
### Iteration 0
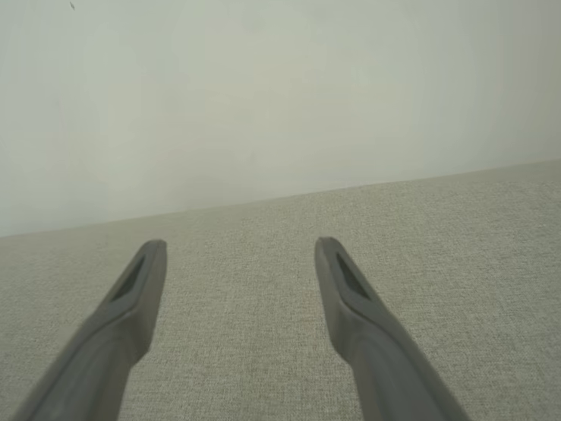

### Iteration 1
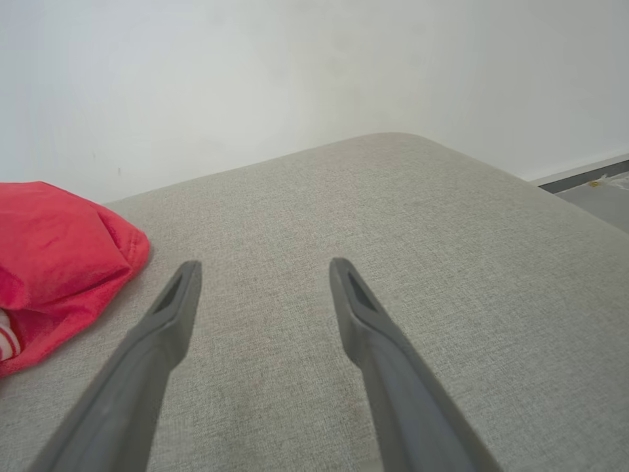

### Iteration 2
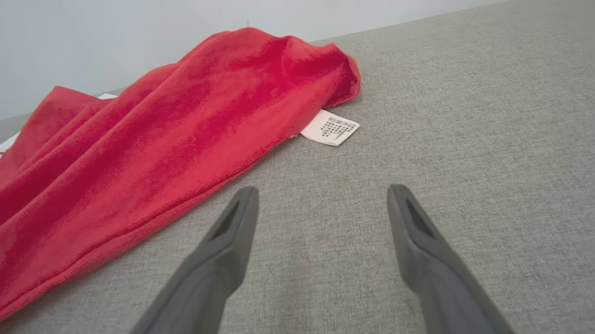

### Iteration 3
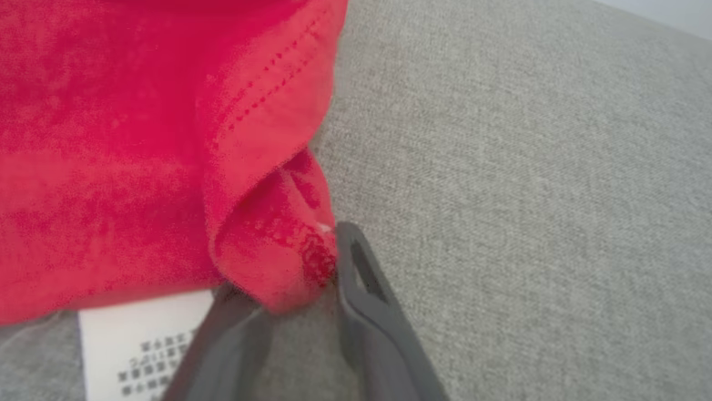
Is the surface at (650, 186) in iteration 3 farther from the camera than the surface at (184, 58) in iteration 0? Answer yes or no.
No.
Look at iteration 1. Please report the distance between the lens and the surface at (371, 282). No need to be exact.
224 mm.
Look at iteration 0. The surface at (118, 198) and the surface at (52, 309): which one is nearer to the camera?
The surface at (52, 309).
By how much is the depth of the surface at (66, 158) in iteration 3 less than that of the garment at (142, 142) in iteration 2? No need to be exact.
105 mm.
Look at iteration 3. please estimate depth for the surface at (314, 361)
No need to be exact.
89 mm.
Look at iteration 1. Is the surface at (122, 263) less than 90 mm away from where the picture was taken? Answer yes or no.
No.
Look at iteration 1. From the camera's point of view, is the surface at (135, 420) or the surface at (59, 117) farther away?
The surface at (59, 117).
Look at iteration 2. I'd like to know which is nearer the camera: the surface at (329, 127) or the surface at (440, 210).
The surface at (440, 210).
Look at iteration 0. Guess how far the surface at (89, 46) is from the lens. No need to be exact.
496 mm.
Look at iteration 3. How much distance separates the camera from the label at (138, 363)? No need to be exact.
81 mm.
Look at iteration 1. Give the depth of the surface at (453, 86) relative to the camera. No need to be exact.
651 mm.
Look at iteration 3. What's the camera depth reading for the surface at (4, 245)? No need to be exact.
85 mm.
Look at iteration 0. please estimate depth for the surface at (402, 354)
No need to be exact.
70 mm.
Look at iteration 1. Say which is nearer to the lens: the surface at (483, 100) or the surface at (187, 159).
The surface at (187, 159).
